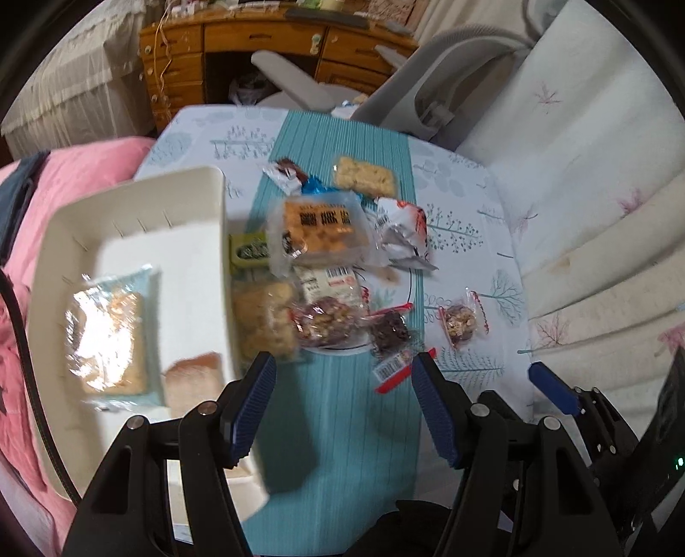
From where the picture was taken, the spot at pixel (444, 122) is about 20.5 inches away.
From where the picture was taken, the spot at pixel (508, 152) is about 16.1 inches away.
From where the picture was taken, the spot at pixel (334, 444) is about 9.6 inches away.
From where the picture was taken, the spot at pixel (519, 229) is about 15.9 inches away.
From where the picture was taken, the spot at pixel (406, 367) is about 11.4 inches away.
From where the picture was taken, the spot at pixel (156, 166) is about 11.7 inches away.
